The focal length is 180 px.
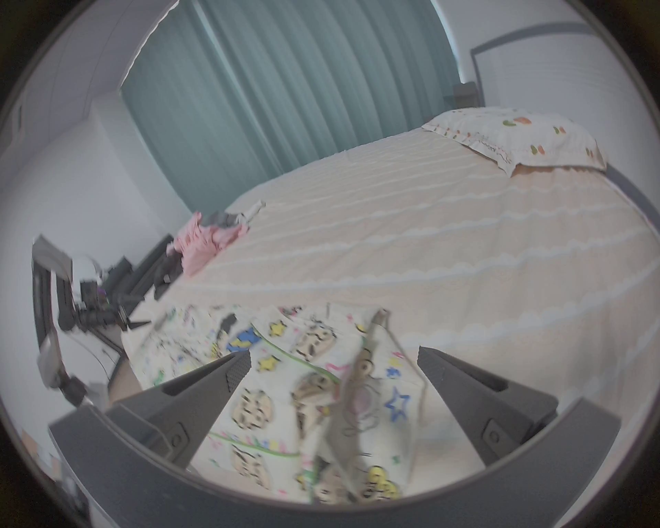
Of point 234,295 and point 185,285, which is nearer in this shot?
point 234,295

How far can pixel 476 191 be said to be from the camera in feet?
0.802

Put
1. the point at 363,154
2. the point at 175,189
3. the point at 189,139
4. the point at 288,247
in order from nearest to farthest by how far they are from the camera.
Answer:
1. the point at 288,247
2. the point at 363,154
3. the point at 189,139
4. the point at 175,189

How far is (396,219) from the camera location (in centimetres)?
28.2

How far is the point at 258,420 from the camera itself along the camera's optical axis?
10.7 centimetres

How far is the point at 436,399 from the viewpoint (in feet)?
0.343

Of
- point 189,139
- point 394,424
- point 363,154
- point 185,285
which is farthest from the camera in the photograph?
point 189,139

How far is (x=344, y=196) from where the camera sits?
1.440ft

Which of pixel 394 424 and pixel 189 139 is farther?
pixel 189 139

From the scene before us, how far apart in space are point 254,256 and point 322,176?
0.494 m

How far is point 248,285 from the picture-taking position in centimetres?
32.4

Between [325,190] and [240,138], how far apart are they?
1.504 meters

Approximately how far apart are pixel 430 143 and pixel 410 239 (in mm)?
566

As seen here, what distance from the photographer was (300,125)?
122.7 cm

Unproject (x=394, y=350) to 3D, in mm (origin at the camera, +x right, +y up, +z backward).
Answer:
(55, -74, -138)

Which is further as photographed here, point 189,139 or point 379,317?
point 189,139

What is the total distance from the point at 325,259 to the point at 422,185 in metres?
0.262

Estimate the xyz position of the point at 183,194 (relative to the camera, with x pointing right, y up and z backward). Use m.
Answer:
(-2.028, 0.966, -1.934)

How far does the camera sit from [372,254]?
9.74 inches

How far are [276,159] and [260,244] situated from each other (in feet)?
4.673

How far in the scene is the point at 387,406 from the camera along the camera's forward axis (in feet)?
0.377

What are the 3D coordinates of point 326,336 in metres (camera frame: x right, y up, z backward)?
(-0.003, -0.064, -0.153)

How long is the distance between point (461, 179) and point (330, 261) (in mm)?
316
